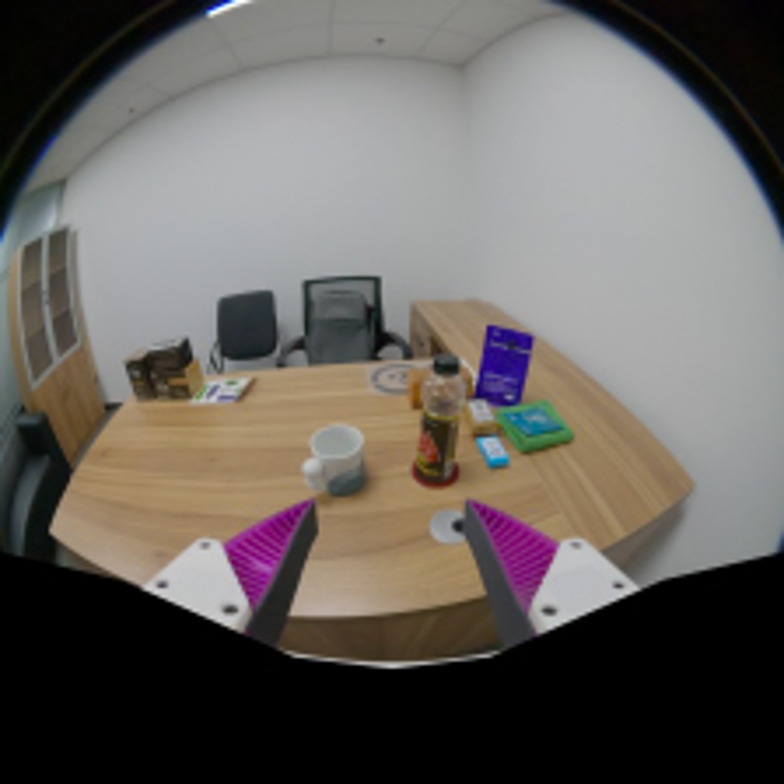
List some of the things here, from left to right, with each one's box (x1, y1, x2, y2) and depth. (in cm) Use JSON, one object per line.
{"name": "brown box", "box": [126, 350, 154, 399], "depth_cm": 69.2}
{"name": "brown box", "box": [154, 360, 203, 399], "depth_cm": 73.3}
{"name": "book", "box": [192, 378, 256, 406], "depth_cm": 80.9}
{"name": "black office chair", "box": [210, 290, 280, 371], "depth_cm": 159.9}
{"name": "black office chair", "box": [276, 276, 413, 368], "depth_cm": 146.6}
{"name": "white mug", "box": [301, 424, 364, 497], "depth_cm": 54.4}
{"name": "plastic bottle", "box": [413, 354, 466, 486], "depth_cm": 44.4}
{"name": "brown box", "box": [466, 399, 500, 438], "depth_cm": 65.4}
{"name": "purple box", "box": [476, 326, 536, 406], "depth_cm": 71.3}
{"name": "small blue box", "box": [476, 438, 508, 469], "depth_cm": 58.0}
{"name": "green packet", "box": [494, 399, 574, 452], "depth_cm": 66.4}

